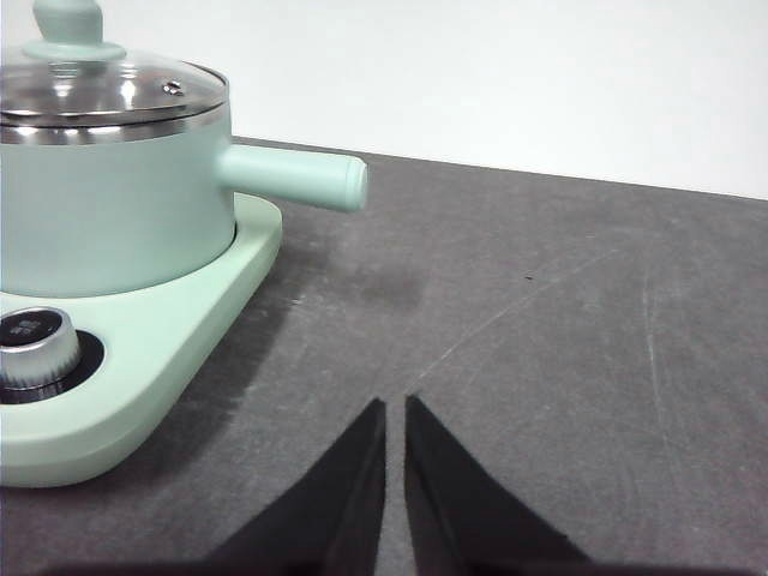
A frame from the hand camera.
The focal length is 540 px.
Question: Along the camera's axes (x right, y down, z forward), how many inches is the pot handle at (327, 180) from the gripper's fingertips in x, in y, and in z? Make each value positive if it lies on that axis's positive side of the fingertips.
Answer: (-1.5, -3.4, 6.8)

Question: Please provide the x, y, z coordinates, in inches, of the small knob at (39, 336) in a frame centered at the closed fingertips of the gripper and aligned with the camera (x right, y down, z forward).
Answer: (-5.7, -0.4, 3.9)

